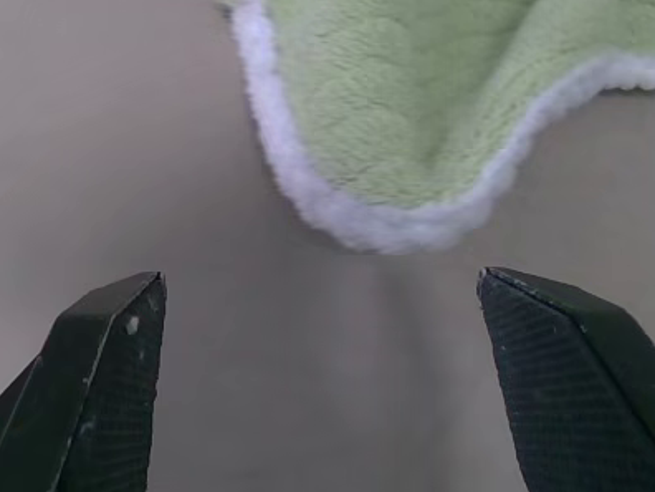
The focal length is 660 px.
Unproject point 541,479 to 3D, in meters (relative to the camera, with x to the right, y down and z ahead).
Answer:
(0.027, 0.029, 0.085)

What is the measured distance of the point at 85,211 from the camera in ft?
0.419

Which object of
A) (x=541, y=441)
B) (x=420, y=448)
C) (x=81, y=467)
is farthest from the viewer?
(x=420, y=448)

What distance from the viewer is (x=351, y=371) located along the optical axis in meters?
0.128

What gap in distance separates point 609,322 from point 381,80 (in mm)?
83

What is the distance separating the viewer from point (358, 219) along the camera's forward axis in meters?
0.135

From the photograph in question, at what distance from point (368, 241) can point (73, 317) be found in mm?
74

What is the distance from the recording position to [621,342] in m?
0.075

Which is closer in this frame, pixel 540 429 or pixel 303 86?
pixel 540 429

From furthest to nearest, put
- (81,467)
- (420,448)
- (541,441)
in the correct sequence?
(420,448) > (541,441) > (81,467)

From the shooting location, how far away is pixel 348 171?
135mm

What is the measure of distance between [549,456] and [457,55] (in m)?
0.106

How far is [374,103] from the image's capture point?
14.2 centimetres

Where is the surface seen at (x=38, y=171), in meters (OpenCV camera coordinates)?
(-0.059, -0.015, 0.128)

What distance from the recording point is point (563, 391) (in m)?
0.080

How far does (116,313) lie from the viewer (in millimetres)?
76

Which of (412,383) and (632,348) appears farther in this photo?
(412,383)

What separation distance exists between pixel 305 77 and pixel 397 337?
0.060 m

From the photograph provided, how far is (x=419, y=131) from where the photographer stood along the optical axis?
14.4 cm

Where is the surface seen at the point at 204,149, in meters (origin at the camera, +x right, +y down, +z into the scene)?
(-0.027, -0.021, 0.141)

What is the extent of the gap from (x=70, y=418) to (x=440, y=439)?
3.26 inches

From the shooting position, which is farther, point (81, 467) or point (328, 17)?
point (328, 17)

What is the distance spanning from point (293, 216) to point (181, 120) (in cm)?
3.3
